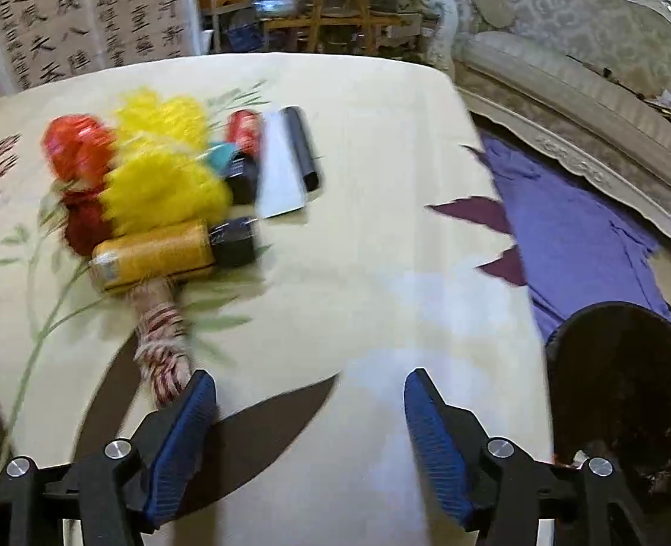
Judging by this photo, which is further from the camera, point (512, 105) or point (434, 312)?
point (512, 105)

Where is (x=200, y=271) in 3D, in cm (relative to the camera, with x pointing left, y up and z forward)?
(5.4, 0.1, 14.1)

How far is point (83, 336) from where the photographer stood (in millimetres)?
126

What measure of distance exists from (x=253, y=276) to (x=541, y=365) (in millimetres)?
126

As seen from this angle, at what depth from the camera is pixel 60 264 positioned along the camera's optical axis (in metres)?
0.150

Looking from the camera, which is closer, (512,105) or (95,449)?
(95,449)

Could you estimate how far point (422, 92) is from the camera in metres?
0.289

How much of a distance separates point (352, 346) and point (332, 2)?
1.400m

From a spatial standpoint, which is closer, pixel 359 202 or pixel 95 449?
pixel 95 449

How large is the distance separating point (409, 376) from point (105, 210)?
0.469 ft

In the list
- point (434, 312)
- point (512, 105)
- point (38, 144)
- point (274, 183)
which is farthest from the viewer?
point (512, 105)

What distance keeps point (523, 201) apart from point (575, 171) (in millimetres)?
381

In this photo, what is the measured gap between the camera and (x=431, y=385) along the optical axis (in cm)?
10.4

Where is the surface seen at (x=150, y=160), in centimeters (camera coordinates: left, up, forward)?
(7.2, 4.5, 12.7)

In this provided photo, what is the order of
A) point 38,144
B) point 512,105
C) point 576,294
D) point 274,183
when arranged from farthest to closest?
point 512,105 > point 576,294 > point 38,144 > point 274,183

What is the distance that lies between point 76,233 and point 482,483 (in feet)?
0.575

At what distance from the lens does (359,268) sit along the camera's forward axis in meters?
0.156

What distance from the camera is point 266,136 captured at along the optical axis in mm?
206

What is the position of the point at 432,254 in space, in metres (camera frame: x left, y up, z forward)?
(-0.044, 0.008, 0.163)

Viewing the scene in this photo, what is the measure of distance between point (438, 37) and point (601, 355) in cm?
160.4

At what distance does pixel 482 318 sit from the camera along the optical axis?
141 mm

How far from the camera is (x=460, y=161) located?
216 millimetres

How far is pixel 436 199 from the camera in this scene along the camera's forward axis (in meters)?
0.188
